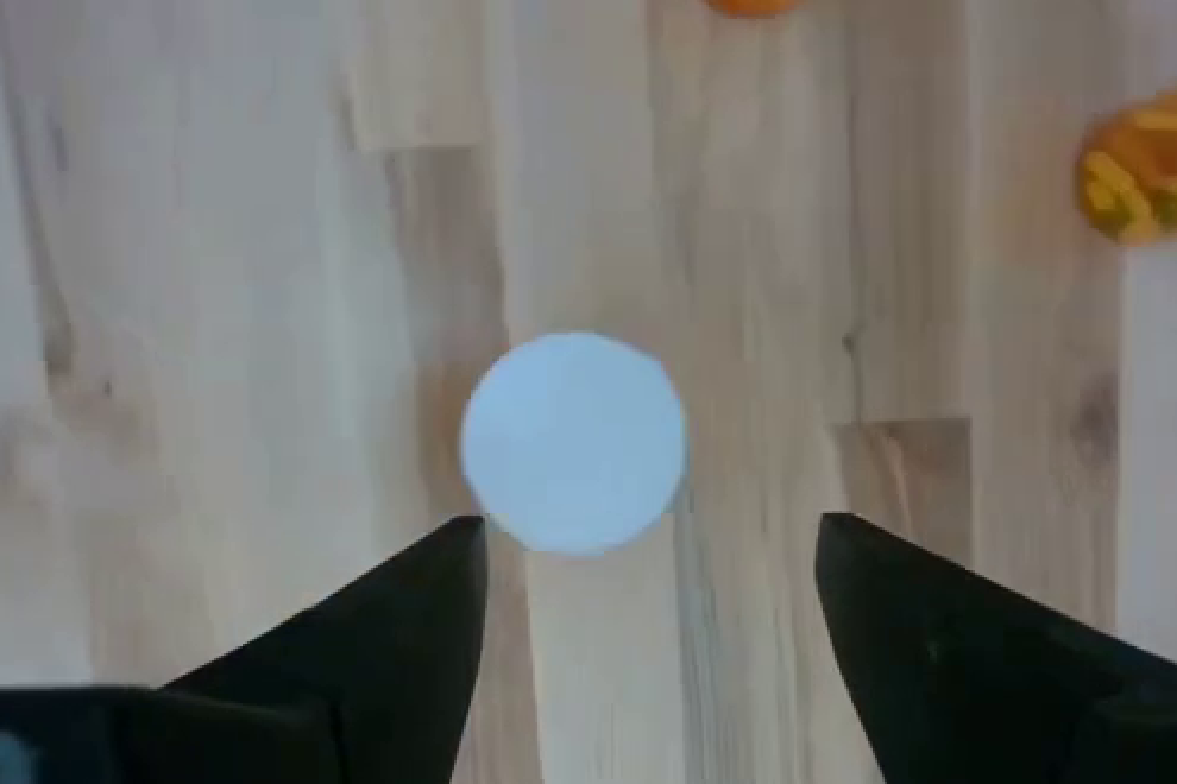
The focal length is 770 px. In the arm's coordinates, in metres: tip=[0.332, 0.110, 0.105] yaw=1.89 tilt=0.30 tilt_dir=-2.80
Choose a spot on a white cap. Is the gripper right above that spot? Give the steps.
White cap: pixel (571, 447)
Where the gripper would land: (644, 500)
Gap right in the image: about -0.015 m
Gap up in the image: about 0.010 m
Image right, in the arm's axes = (cos(yaw), sin(yaw)) = (cos(1.89), sin(1.89)) = (-0.314, 0.949)
Image up, in the arm's axes = (-sin(yaw), cos(yaw)) = (-0.949, -0.314)
Move = gap right * image right + gap up * image up = -0.015 * (-0.314, 0.949) + 0.010 * (-0.949, -0.314) = (-0.005, -0.017) m
New position = tip + move = (0.332, 0.110) + (-0.005, -0.017) = (0.327, 0.093) m
Distance to move = sqrt((-0.005)^2 + (-0.017)^2) = 0.018 m
Lined up (within 0.02 m)? 0.018 < 0.02, so yes
